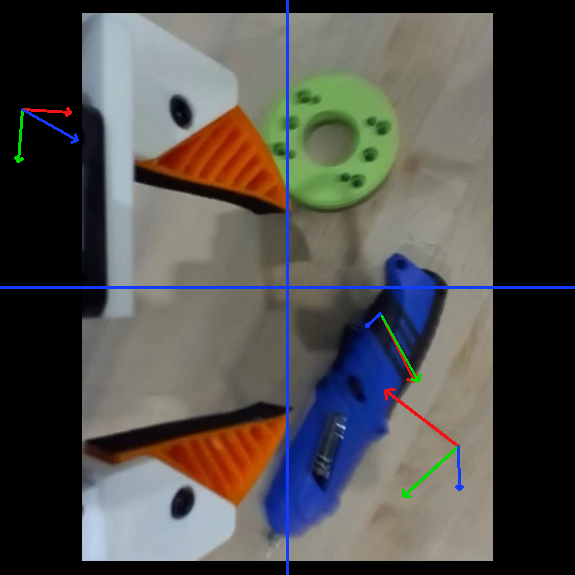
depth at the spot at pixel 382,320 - 0.255 m
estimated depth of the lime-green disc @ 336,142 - 0.289 m
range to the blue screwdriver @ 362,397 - 0.252 m
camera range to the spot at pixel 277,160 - 0.279 m
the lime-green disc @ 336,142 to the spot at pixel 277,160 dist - 0.044 m
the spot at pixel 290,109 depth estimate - 0.278 m
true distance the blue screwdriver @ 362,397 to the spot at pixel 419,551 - 0.131 m
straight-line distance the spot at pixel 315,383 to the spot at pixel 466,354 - 0.105 m
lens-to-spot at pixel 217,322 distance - 0.305 m
